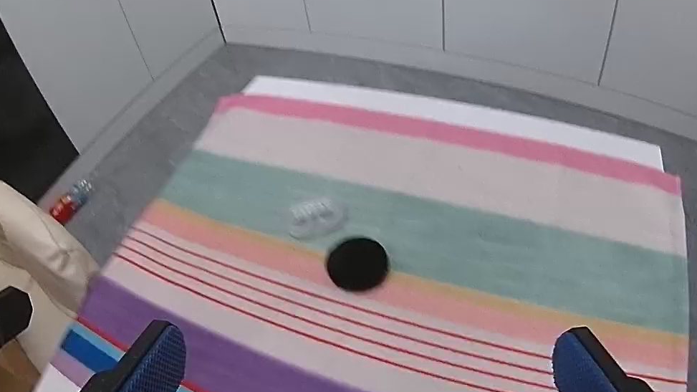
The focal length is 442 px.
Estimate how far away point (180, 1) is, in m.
1.35
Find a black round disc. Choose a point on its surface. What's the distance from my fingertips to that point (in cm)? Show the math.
Where the fingertips would meet: at (369, 321), depth ~ 12.9 cm
Black round disc: at (356, 264), depth ~ 38.0 cm
Forward = object depth - fingertip depth = 38.0 - 12.9 = 25.1 cm
Right of the fingertips ~ -0.9 cm
Down from the fingertips ~ 1.9 cm
Straight-line distance = sqrt(forward**2 + right**2 + down**2) = sqrt(25.1**2 + (-0.9)**2 + 1.9**2) = 25.2 cm
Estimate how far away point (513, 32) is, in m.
1.10
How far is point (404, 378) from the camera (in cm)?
31.5
